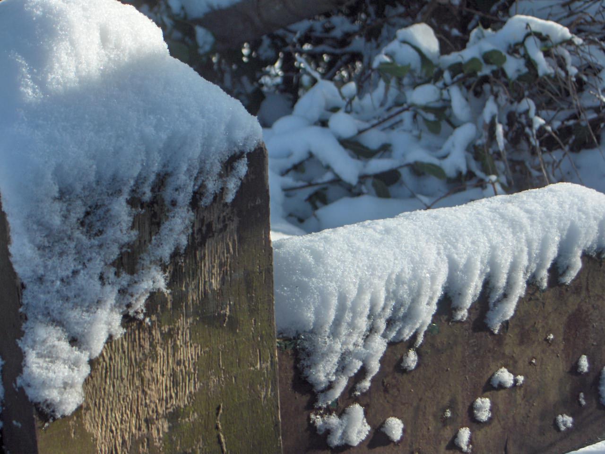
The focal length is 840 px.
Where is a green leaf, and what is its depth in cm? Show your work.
Location: (358, 149)
Opposite edges: (340, 141), (375, 155)
Span in the image = √((375 − 340)² + (155 − 141)²) = 38 px
True span ≈ 4.2 cm
Distance = focal length × true span ÷ span in the image = 840 × 4.2 ÷ 38 = 92.8 cm
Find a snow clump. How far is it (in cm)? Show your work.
Location: (343, 427)
Opposite edges: (316, 427), (369, 425)
Span in the image = √((369 − 316)² + (427 − 425)²) = 53 px
True span ≈ 3.3 cm
Distance = focal length × true span ÷ span in the image = 840 × 3.3 ÷ 53 = 52.3 cm
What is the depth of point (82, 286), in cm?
43.2
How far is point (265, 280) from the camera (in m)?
0.472
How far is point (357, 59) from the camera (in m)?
1.158
